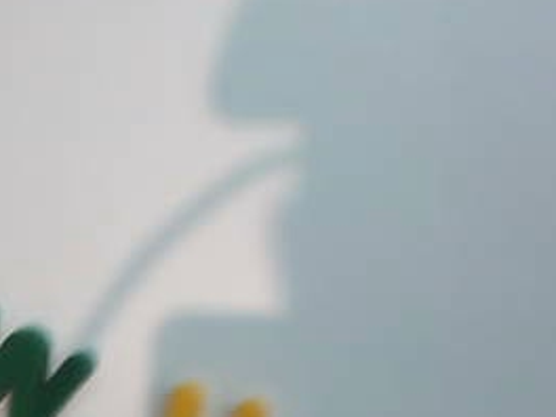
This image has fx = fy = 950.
**Question:** Checking: how far is the spot at (487, 199) from my camera right now (cm)?
**Answer:** approximately 20.7 centimetres

**Question:** Tell me how far into the scene the spot at (386, 207) sits, measured from the camera. In cm, please.
**Answer:** approximately 20.9 centimetres

**Question:** Find the depth of the spot at (234, 91). In cm, please.
**Answer:** approximately 21.2 centimetres

**Question:** Report the depth value at the spot at (51, 241). In cm, please.
**Answer:** approximately 21.5 centimetres

